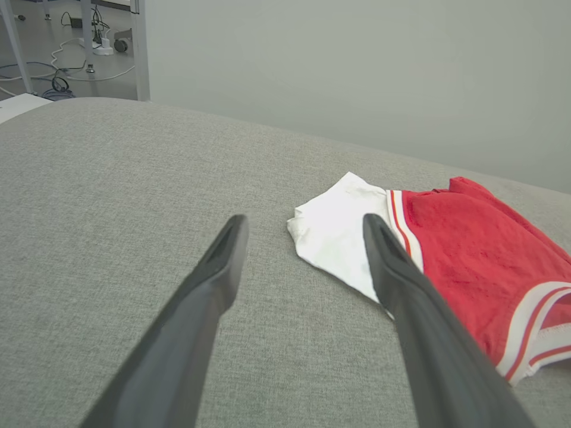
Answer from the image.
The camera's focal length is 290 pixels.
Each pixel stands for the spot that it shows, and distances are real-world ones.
**Question:** Give me the direct distance from the point at (258, 314) to the point at (521, 334).
**Answer:** 18.4 centimeters

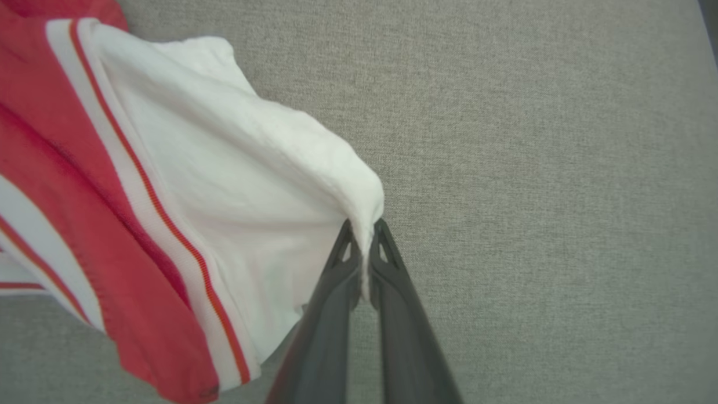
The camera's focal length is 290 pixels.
**Question:** Give me the direct distance from the point at (552, 111) to the point at (573, 104).
**Answer:** 1.6 centimeters

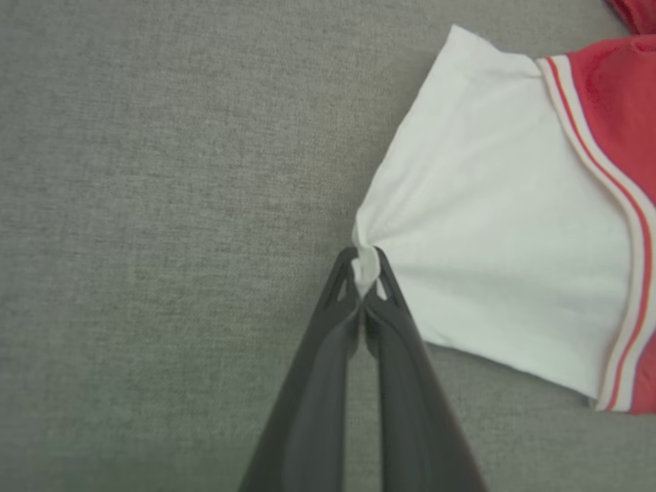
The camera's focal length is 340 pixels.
**Question:** Give me the direct distance from the point at (301, 160) to the point at (229, 233).
**Answer:** 3.8 centimeters

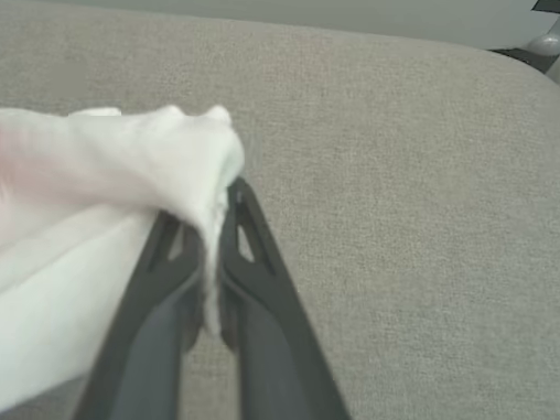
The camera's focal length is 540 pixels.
**Question:** Give me the direct distance from the point at (290, 55) to the point at (353, 68).
**Answer:** 5.1 centimeters

